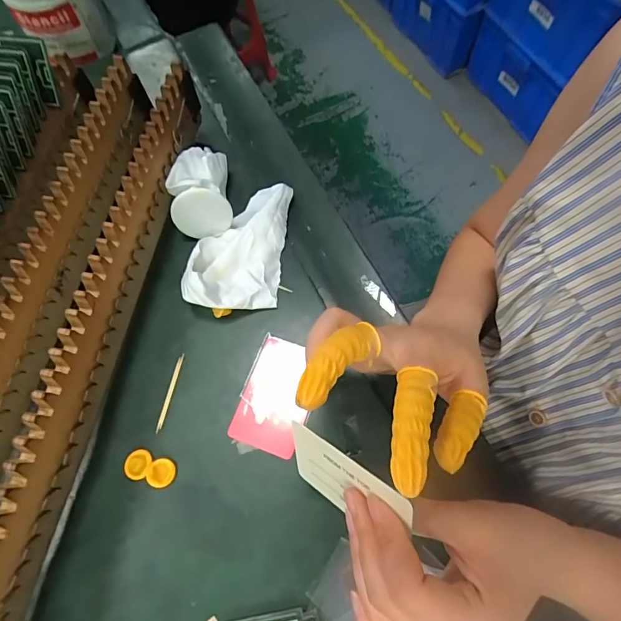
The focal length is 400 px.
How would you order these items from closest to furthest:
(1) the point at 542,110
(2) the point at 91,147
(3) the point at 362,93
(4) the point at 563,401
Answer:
1. (4) the point at 563,401
2. (2) the point at 91,147
3. (1) the point at 542,110
4. (3) the point at 362,93

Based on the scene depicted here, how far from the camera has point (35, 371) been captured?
0.308 meters

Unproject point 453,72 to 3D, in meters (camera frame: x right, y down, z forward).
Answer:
(0.519, -0.865, 1.467)

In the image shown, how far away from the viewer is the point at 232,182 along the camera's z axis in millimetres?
411

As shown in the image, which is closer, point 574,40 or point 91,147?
point 91,147

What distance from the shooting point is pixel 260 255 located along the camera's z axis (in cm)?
36.1

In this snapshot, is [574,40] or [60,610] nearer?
[60,610]

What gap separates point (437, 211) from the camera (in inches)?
50.81

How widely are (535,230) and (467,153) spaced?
1294 millimetres

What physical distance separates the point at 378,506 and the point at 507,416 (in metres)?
0.190

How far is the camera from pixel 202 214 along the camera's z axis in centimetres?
36.3

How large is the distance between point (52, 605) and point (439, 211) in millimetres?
1279

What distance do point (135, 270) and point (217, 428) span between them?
146 mm

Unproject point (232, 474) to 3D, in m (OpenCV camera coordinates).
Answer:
(-0.059, 0.124, 0.307)

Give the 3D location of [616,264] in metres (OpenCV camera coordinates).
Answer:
(0.178, -0.027, 0.235)

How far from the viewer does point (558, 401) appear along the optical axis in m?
0.304

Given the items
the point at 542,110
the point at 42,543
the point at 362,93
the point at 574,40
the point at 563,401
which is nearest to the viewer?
the point at 42,543

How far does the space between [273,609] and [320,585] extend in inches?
1.37

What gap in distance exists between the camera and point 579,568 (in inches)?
8.83

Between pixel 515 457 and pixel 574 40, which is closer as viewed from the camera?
pixel 515 457

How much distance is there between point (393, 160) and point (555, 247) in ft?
3.995

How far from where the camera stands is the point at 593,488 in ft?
0.880

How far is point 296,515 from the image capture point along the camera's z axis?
11.63 inches
